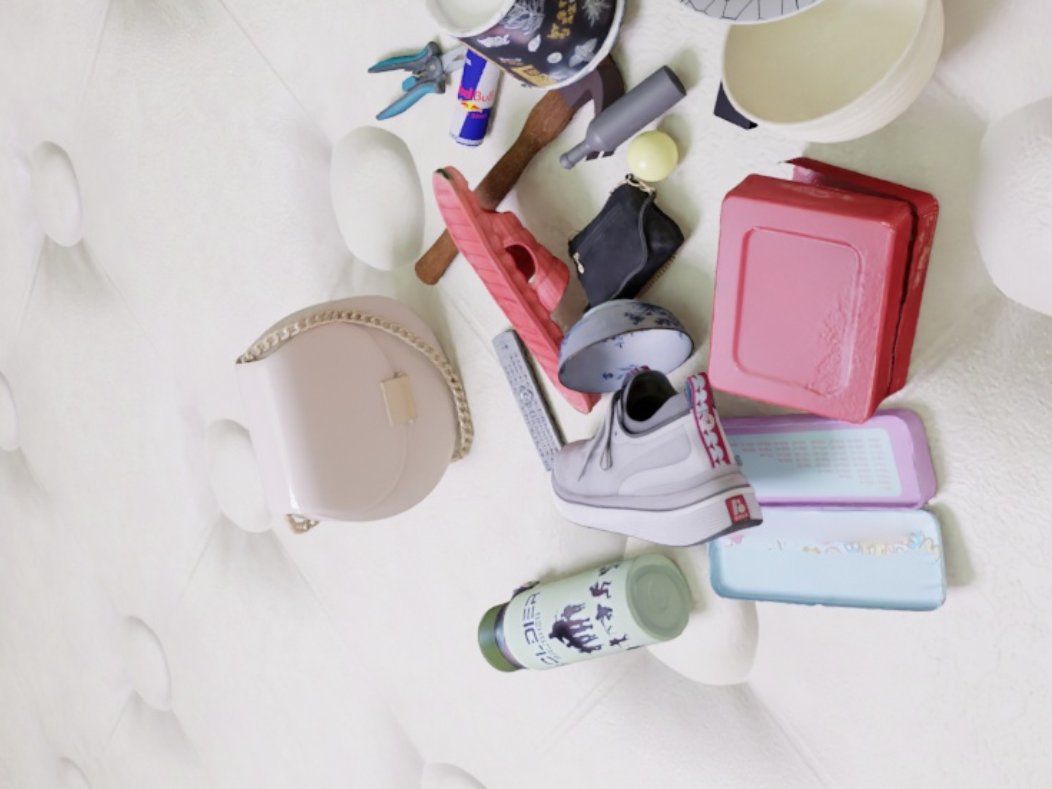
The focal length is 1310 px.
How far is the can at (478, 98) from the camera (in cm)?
116.4
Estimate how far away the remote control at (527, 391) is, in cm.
121.7
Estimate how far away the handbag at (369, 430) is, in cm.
125.7
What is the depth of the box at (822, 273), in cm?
91.7
